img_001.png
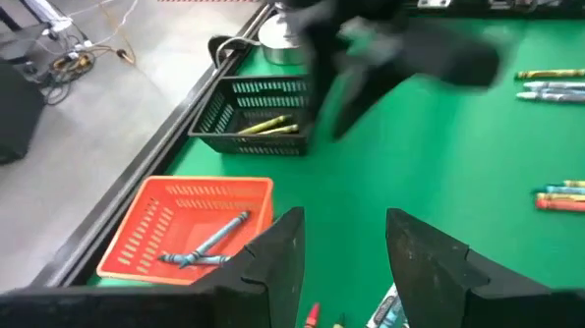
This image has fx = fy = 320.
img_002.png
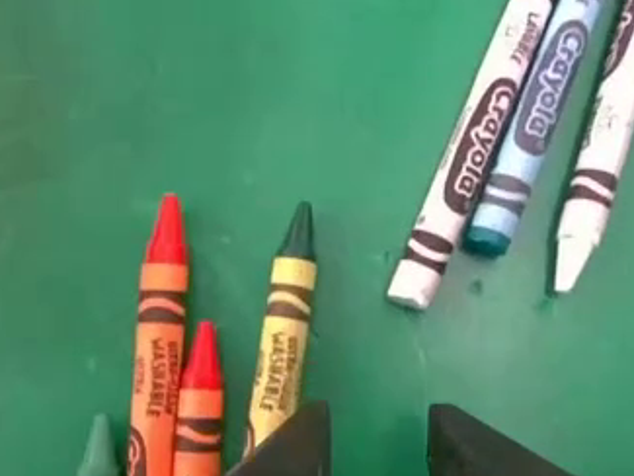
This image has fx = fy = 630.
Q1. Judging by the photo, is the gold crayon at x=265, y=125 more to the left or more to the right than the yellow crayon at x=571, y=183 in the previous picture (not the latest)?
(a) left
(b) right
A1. (a)

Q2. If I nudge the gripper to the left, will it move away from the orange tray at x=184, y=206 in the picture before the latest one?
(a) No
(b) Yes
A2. (a)

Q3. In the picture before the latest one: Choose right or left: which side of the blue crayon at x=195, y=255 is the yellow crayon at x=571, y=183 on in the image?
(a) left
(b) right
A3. (b)

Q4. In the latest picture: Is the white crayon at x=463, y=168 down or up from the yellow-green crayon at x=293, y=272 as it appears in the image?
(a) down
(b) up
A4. (b)

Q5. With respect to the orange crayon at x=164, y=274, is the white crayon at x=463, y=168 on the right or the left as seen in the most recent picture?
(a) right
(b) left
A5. (a)

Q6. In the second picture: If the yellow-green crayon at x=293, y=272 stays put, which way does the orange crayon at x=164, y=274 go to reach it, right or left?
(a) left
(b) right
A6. (b)

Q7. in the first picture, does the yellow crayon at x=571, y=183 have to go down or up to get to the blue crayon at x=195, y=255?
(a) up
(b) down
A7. (b)

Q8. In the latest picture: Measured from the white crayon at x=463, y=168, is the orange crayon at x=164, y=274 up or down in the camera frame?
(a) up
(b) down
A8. (b)

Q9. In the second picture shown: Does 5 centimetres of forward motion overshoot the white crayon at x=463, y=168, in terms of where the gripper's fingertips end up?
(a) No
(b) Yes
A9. (b)

